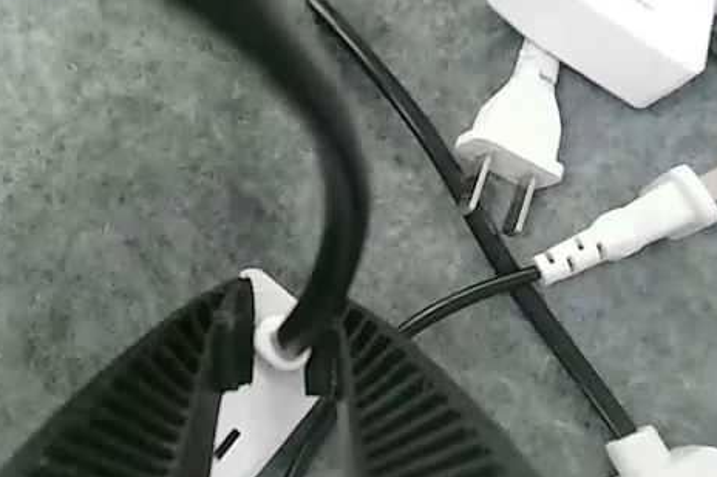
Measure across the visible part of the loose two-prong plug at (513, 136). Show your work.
Physical span: about 2.3 cm
Endpoints: (479, 113), (563, 171)
Span in pixels = sqrt((563 - 479)^2 + (171 - 113)^2) = 102 px
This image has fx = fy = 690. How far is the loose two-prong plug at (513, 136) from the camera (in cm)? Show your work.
Depth = focal length * physical span / span in pixels = 690 * 2.3 / 102 = 15.6 cm
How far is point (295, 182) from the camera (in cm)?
17.0
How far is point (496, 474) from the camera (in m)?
0.085
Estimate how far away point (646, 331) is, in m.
0.167
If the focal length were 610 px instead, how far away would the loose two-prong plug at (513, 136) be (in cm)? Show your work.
Depth = focal length * physical span / span in pixels = 610 * 2.3 / 102 = 13.8 cm
